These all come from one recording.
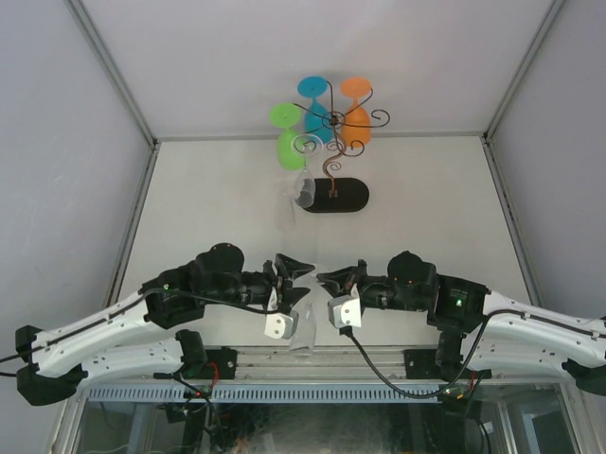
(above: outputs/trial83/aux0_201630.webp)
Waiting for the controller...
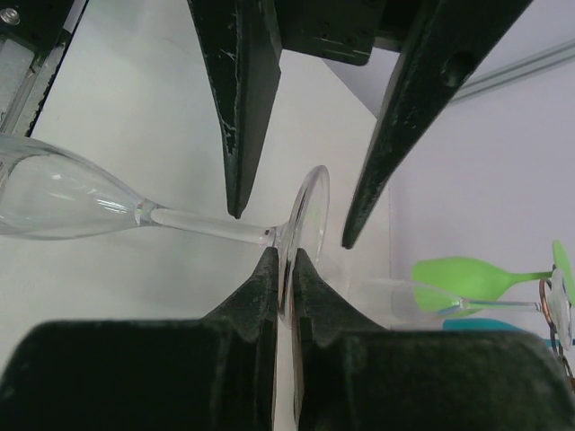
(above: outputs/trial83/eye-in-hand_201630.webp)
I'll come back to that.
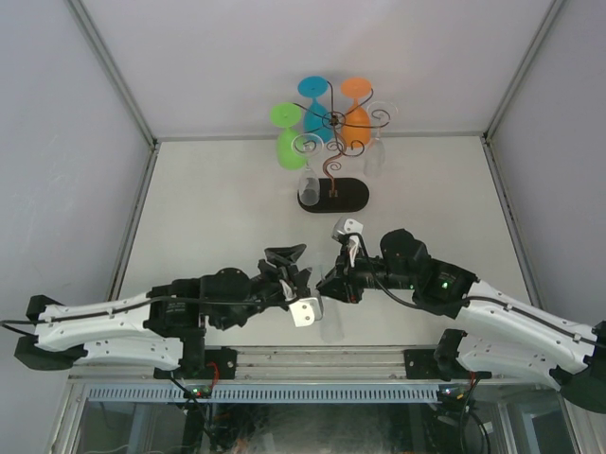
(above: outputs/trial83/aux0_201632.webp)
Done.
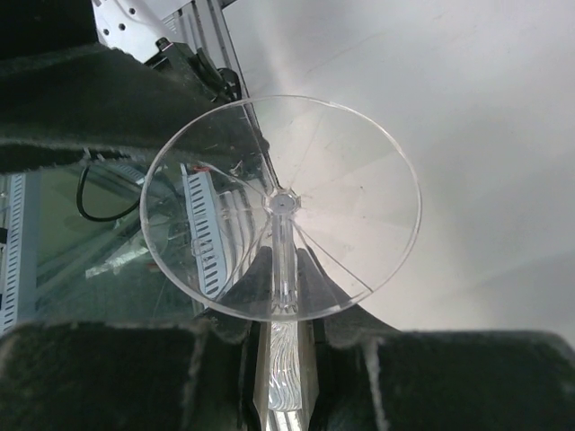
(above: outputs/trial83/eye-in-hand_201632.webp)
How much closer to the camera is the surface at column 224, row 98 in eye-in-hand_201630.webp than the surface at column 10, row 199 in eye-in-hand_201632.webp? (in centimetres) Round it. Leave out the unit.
56
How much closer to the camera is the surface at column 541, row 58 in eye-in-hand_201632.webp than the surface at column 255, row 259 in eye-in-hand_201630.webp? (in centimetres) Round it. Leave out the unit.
13
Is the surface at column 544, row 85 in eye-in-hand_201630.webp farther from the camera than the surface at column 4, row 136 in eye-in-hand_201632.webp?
Yes.
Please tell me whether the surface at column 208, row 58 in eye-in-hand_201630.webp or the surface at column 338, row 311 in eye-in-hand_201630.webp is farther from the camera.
surface at column 208, row 58 in eye-in-hand_201630.webp
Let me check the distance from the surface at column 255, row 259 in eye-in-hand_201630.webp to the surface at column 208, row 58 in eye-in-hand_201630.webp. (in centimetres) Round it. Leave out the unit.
40
